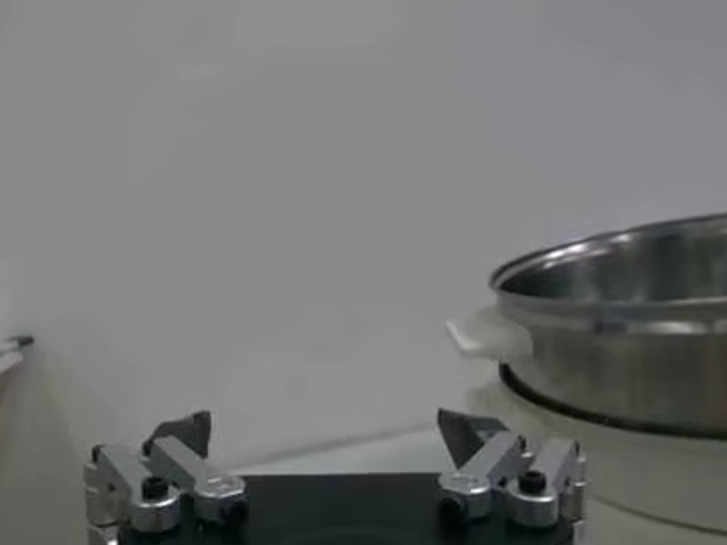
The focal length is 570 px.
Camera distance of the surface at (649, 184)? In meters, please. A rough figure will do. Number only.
0.72

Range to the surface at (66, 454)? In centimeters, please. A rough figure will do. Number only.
69

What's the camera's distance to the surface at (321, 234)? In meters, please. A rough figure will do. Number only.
0.69

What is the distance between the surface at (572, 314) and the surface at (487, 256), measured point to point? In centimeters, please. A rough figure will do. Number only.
37

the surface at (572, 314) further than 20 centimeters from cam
Yes

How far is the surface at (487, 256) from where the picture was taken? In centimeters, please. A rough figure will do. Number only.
71

